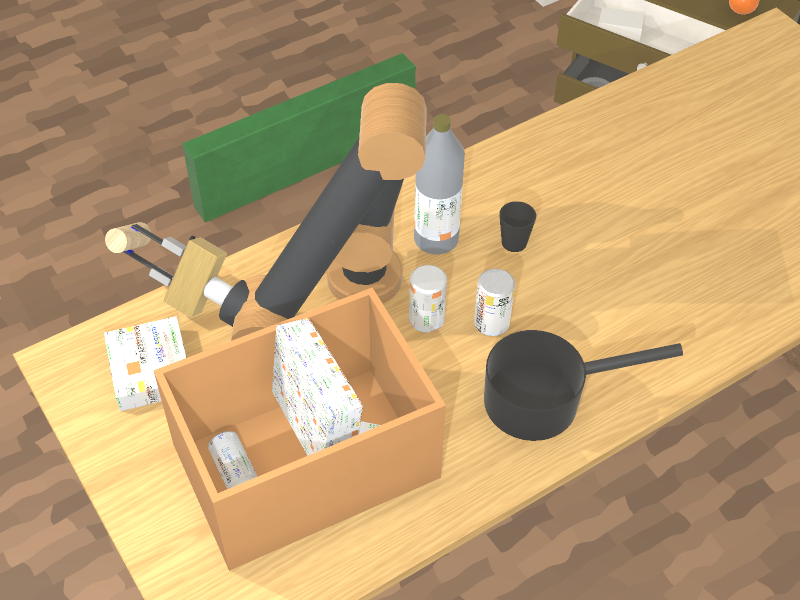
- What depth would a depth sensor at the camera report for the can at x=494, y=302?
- 2.07m
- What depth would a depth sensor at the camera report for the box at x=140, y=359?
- 2.06m
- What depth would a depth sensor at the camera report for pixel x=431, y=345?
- 2.13m
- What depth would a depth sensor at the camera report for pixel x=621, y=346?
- 2.14m
